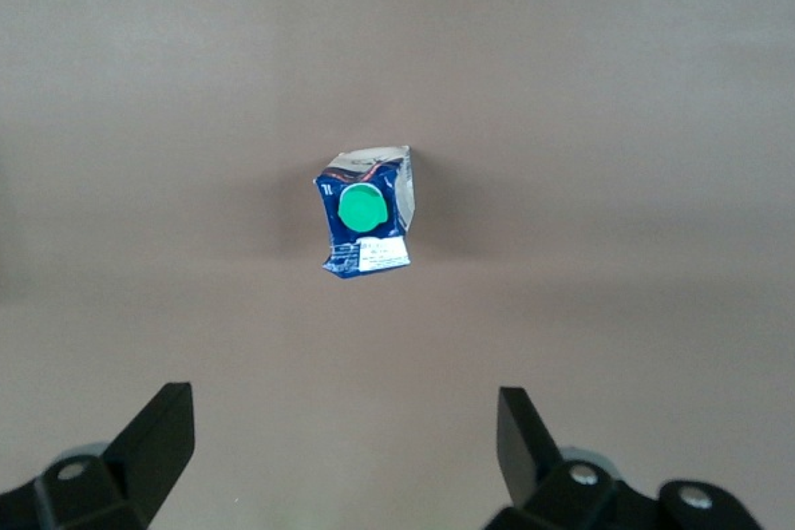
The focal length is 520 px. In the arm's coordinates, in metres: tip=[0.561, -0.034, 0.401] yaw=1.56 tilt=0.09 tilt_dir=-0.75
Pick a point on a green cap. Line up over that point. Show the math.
Green cap: at (362, 209)
Where the gripper would land: (383, 243)
Gap right in the image ≈ -0.014 m
Gap up in the image ≈ 0.024 m
Image right, in the arm's axes = (cos(yaw), sin(yaw)) = (cos(1.56), sin(1.56)) = (0.011, 1.000)
Image up, in the arm's axes = (-sin(yaw), cos(yaw)) = (-1.000, 0.011)
Move = gap right * image right + gap up * image up = -0.014 * (0.011, 1.000) + 0.024 * (-1.000, 0.011) = (-0.024, -0.014) m
New position = tip + move = (0.561, -0.034) + (-0.024, -0.014) = (0.537, -0.048) m
Length of the move = sqrt((-0.024)^2 + (-0.014)^2) = 0.028 m
Lined up before moving (within 0.02 m)? 0.028 >= 0.02, so no
